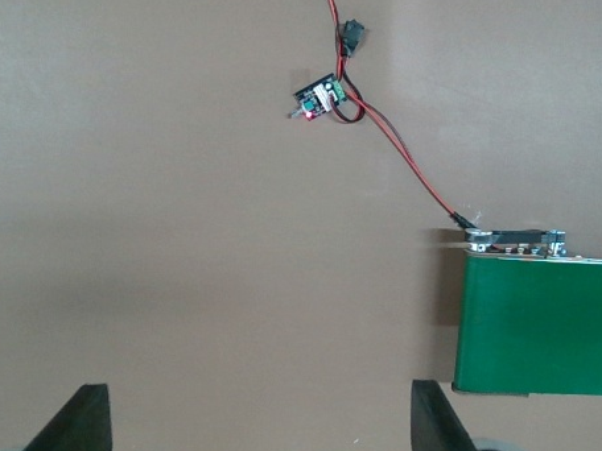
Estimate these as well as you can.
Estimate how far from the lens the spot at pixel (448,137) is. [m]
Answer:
Looks like 0.586m.
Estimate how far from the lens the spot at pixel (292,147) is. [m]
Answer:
Looks like 0.581m.
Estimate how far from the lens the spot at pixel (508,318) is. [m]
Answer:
Looks like 0.553m.
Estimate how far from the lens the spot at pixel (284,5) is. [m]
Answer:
Looks like 0.554m.
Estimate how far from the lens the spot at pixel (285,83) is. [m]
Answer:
Looks like 0.569m.
